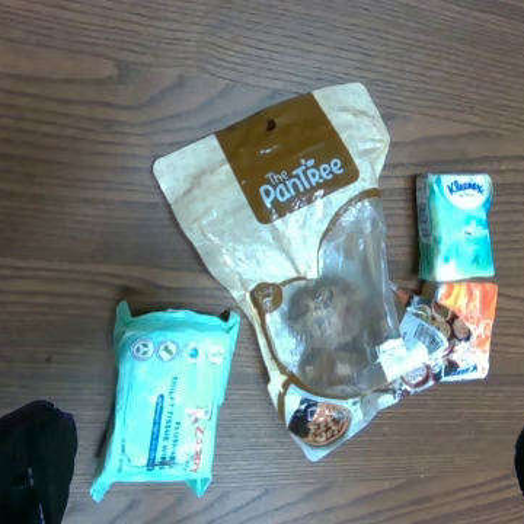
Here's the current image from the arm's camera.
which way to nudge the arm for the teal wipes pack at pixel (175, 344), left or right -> That's left.
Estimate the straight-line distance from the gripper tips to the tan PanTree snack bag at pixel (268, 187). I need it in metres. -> Around 0.207 m to the tan PanTree snack bag at pixel (268, 187).
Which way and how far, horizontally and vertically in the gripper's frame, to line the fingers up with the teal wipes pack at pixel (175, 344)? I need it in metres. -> The alignment correction needed for the teal wipes pack at pixel (175, 344) in the tool frame is 0.072 m left and 0.102 m down.
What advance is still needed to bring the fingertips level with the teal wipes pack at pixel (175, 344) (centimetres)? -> Looks like 17.0 cm.
